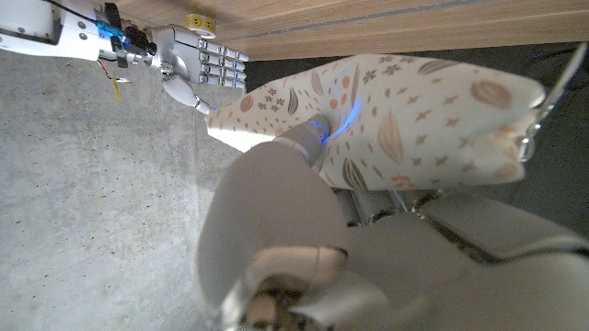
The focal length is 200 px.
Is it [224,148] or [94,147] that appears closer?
[94,147]

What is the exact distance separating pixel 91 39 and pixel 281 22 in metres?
0.375

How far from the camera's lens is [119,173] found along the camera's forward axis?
68.5 centimetres

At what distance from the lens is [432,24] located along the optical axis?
0.446 metres

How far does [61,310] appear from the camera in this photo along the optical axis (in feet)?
2.132

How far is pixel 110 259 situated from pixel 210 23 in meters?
0.804

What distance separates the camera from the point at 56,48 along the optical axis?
1.032ft

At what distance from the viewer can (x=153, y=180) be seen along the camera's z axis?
0.783m

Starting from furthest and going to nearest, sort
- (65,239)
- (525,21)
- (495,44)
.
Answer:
1. (65,239)
2. (495,44)
3. (525,21)

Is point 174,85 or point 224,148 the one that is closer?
point 174,85

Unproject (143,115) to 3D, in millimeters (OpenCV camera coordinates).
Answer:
(-526, -191, 704)

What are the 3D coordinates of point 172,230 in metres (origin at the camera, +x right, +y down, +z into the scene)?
(-0.546, 0.223, 0.906)

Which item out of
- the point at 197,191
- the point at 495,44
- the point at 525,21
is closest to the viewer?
the point at 525,21

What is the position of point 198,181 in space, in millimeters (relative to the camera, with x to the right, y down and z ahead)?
(-454, 25, 952)

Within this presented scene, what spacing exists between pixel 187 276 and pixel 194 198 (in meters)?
0.401

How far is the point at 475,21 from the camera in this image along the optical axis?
1.366 ft

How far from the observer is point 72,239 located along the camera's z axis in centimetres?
62.8

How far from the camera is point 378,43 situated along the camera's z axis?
0.601 metres

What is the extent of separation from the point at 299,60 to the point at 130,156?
2.372 ft

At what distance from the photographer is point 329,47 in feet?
2.235

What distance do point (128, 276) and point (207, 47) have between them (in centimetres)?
84.2

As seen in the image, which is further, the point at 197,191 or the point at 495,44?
the point at 197,191

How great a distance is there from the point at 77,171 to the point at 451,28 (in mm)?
1044
